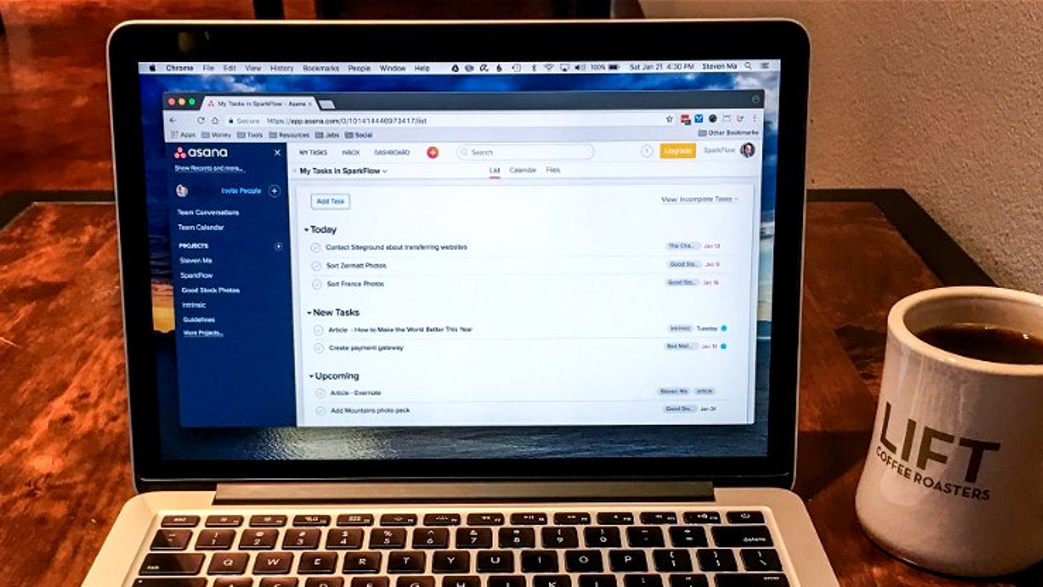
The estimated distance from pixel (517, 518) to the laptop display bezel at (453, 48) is 19.6 centimetres.
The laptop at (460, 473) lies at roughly 70.0 centimetres from the camera.
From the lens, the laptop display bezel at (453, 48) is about 67.3 centimetres away.
